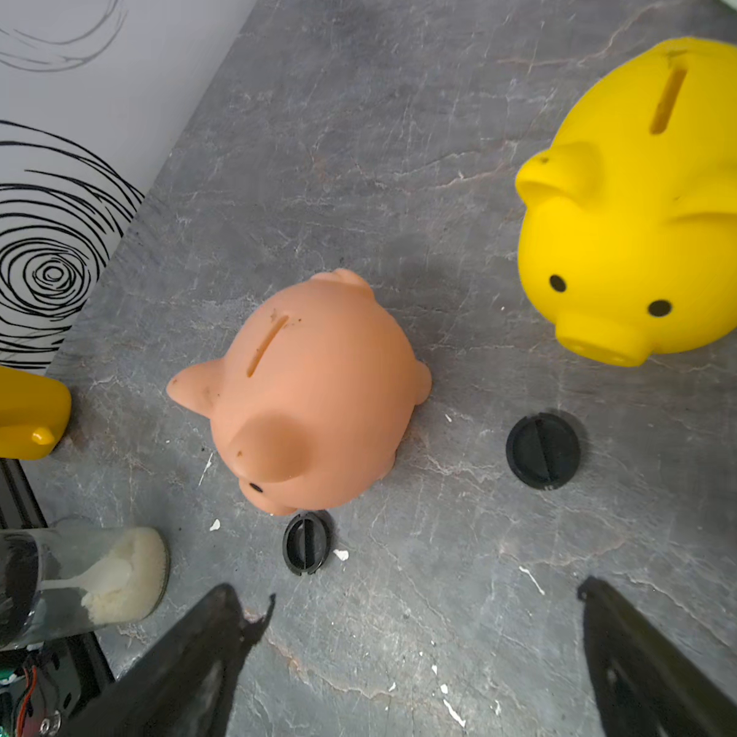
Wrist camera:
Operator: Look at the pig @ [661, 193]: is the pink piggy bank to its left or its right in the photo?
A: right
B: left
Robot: B
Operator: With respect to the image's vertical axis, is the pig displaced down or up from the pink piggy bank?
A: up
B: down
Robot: A
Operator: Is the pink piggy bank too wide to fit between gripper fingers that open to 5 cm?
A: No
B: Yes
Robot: B
